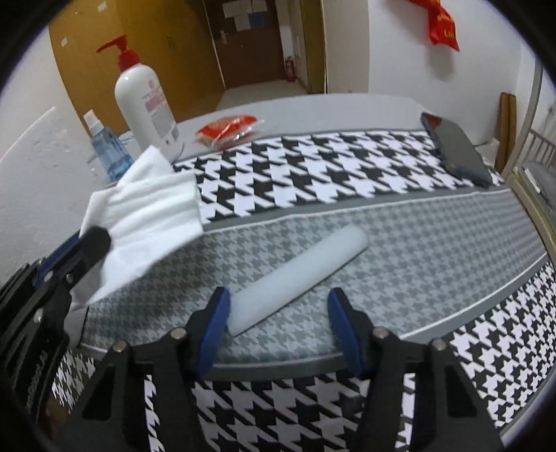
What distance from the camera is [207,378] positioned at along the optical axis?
4.12 inches

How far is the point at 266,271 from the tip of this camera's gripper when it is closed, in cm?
2.1

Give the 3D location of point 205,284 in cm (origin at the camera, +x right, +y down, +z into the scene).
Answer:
(-5.2, 3.4, 14.3)

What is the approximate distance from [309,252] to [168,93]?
1676 millimetres

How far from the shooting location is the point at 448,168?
17.6cm

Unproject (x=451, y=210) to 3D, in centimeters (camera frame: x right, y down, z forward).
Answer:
(16.1, -2.4, 14.9)

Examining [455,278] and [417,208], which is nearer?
[455,278]

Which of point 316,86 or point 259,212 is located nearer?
point 259,212

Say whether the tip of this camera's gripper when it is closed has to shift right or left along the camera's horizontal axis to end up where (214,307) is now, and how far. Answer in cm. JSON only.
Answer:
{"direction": "left", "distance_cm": 3.2}

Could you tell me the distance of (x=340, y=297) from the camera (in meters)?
0.105

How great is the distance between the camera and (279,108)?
0.301m

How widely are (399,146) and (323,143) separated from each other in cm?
9.5

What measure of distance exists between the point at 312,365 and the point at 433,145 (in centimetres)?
28.9

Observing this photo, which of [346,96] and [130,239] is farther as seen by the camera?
[346,96]

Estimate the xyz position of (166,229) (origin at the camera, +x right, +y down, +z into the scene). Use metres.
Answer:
(-0.065, -0.004, 0.112)

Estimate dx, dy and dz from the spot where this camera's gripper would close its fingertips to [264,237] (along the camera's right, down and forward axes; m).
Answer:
(-0.012, -0.036, 0.030)

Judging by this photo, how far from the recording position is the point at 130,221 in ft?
0.343

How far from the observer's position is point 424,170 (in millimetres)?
183

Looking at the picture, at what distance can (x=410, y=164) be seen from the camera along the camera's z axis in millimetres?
190

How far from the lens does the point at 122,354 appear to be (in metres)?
0.056

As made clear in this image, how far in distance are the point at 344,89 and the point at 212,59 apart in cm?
230.6

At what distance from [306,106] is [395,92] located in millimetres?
1077

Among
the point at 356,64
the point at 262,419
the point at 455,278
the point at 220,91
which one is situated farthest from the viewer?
the point at 220,91

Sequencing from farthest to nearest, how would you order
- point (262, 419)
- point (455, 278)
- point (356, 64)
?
point (356, 64)
point (455, 278)
point (262, 419)

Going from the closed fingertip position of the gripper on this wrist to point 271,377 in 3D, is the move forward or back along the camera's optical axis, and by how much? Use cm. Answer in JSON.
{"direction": "back", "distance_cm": 2.7}

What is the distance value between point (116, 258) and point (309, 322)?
0.120 meters

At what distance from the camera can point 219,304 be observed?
3.92 inches
